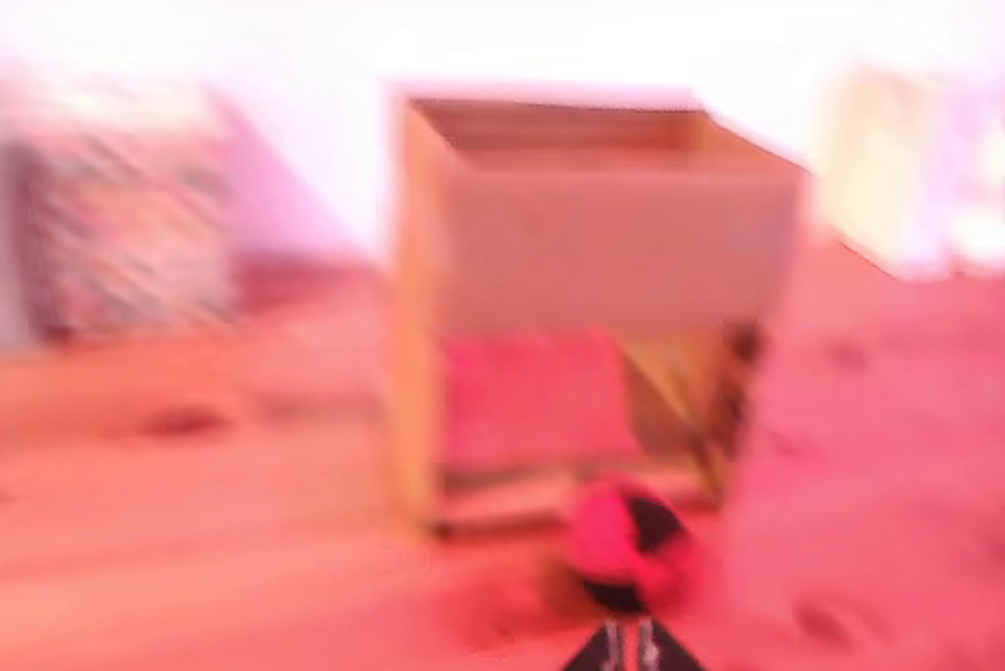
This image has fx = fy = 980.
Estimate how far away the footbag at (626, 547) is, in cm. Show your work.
Actual size ≈ 5.0 cm
Opposite edges: (581, 580), (677, 512)
Apparent size = √((677 - 581)² + (580 - 512)²) = 118 px
Distance = focal length × actual size / apparent size = 980 × 5.0 / 118 = 41.5 cm
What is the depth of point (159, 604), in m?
0.395
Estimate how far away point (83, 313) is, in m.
0.578
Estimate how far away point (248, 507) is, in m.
0.456
